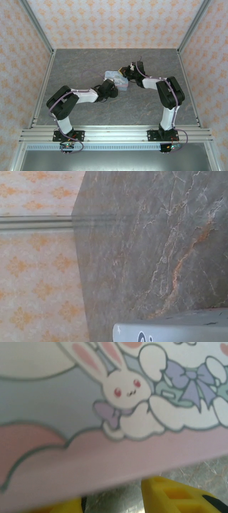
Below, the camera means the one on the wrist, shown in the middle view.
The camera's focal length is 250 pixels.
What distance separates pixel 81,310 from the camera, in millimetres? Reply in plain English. Along the camera's viewing axis, pixel 81,310 is 723 millimetres out.
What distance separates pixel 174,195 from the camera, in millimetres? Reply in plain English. Along the camera's viewing axis, pixel 174,195 is 232 millimetres out.
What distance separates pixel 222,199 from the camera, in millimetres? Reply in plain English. Along the camera's viewing axis, pixel 222,199 is 175 millimetres out.
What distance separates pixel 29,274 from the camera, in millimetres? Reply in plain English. Along the camera's viewing axis, pixel 29,274 is 713 millimetres out.
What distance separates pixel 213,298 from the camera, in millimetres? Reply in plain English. Along the camera's viewing axis, pixel 213,298 is 191 millimetres out.
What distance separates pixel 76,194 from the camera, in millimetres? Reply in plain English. Along the camera's viewing axis, pixel 76,194 is 648 millimetres out.
